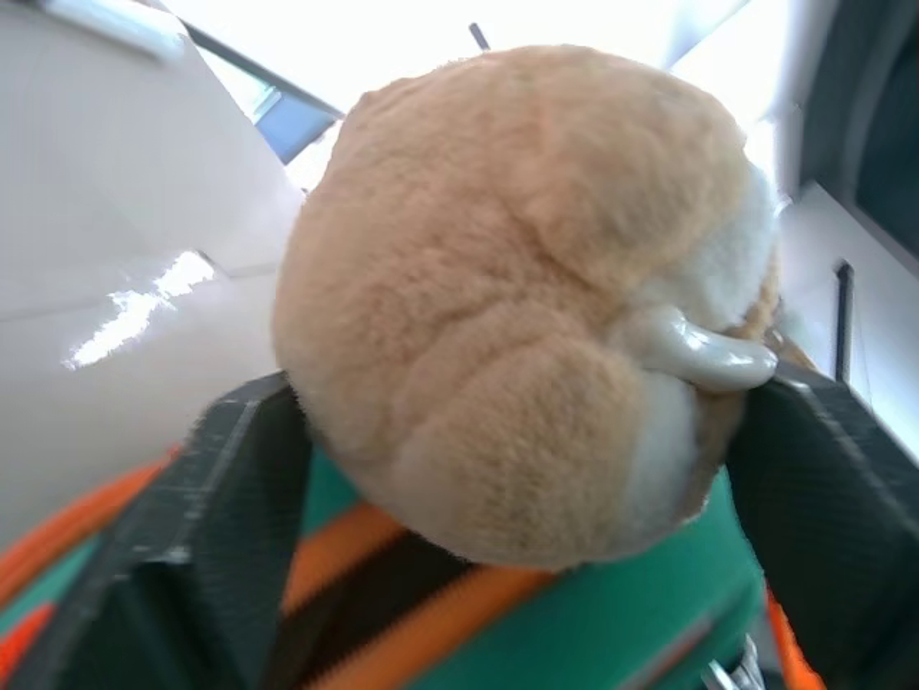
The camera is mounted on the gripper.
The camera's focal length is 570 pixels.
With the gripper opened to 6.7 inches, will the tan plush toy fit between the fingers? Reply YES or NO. YES.
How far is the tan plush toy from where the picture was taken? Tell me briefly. Seen from the camera, the tan plush toy lies at a depth of 2.8 inches.
